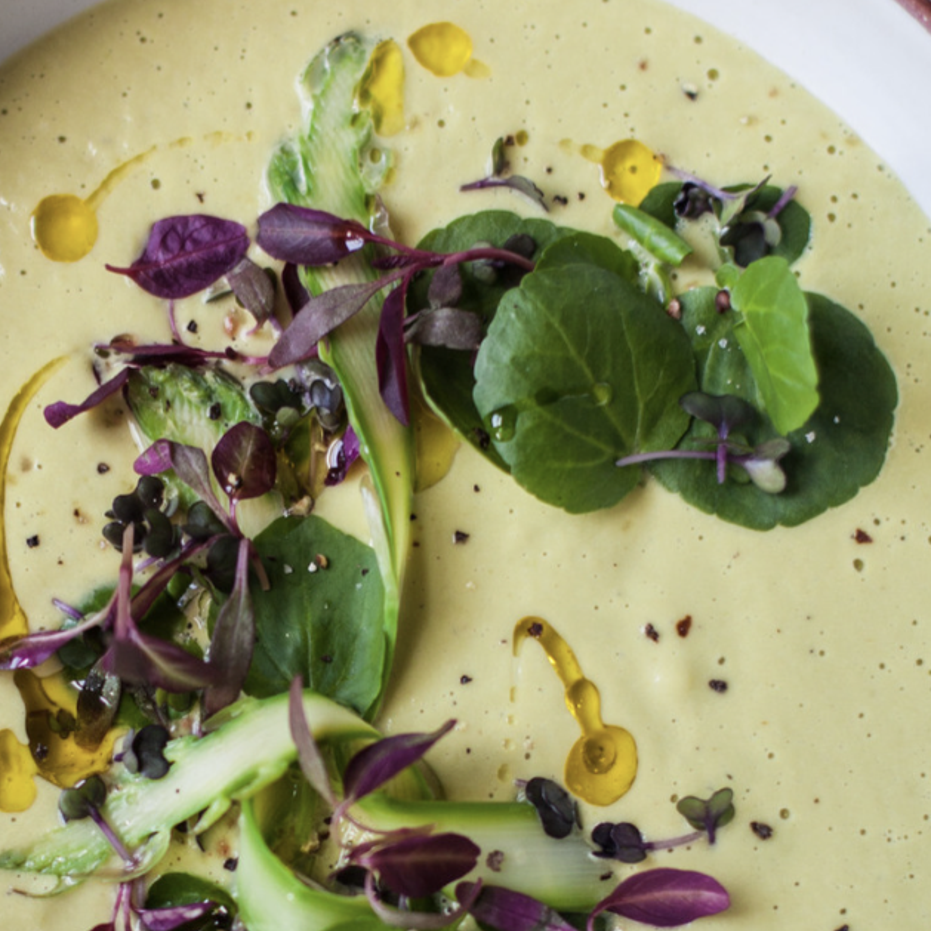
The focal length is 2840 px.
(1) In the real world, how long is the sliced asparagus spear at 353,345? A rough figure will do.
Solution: 0.07 metres
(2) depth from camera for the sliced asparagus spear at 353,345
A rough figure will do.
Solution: 0.30 metres
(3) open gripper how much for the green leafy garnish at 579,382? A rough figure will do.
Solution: 0.02 metres
